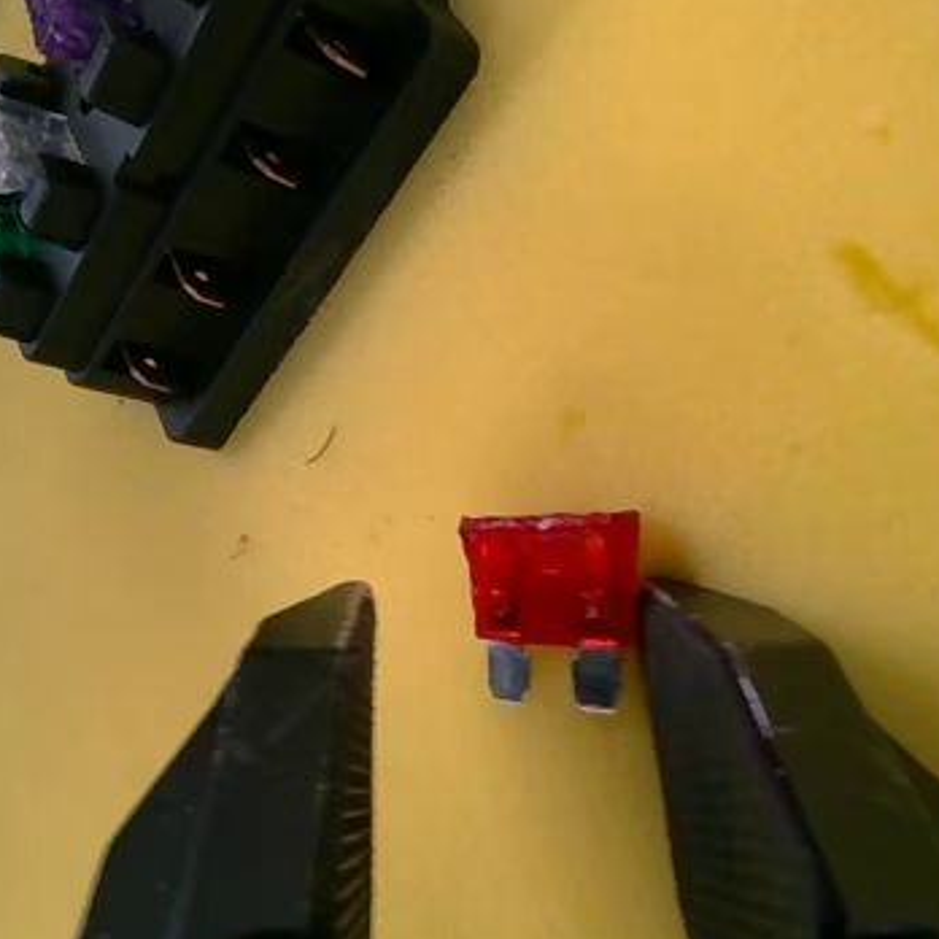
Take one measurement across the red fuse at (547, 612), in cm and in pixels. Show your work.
Physical size ≈ 1.4 cm
Edges: (476, 612), (635, 612)
Size in pixels = 635 − 476 = 159 px
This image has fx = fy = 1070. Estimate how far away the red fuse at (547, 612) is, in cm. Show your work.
Depth = focal length × physical size / size in pixels = 1070 × 1.4 / 159 = 9.4 cm
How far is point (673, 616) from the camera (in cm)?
8.5
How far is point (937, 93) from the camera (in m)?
0.082
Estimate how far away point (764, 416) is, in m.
0.091
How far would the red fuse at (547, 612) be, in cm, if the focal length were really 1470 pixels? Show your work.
Depth = focal length × physical size / size in pixels = 1470 × 1.4 / 159 = 12.9 cm
